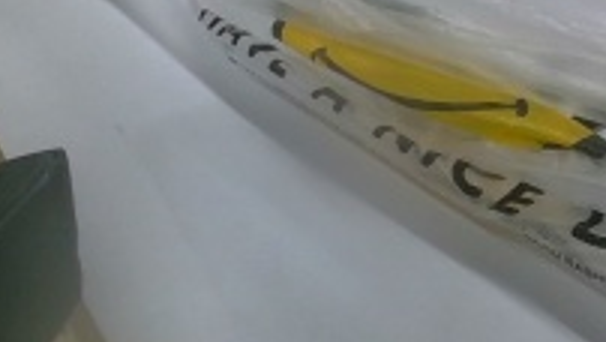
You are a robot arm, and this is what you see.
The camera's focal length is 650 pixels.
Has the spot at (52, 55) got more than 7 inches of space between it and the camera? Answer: yes
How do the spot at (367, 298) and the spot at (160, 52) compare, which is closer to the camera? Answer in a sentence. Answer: Between the spot at (367, 298) and the spot at (160, 52), the lens is nearest to the spot at (367, 298).
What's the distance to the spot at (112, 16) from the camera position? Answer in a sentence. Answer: In this image, the depth of the spot at (112, 16) is roughly 11.5 inches.
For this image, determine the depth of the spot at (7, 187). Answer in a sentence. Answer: The photo places the spot at (7, 187) at a depth of 3.1 inches.
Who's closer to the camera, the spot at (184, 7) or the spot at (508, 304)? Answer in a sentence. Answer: Depth-wise, of the spot at (184, 7) and the spot at (508, 304), the nearer is the spot at (508, 304).
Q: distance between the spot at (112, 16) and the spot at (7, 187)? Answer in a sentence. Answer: Measured in 3D, the distance from the spot at (112, 16) to the spot at (7, 187) is 9.1 inches.
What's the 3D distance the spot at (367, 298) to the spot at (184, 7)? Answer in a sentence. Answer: The straight-line distance between the spot at (367, 298) and the spot at (184, 7) is 7.0 inches.
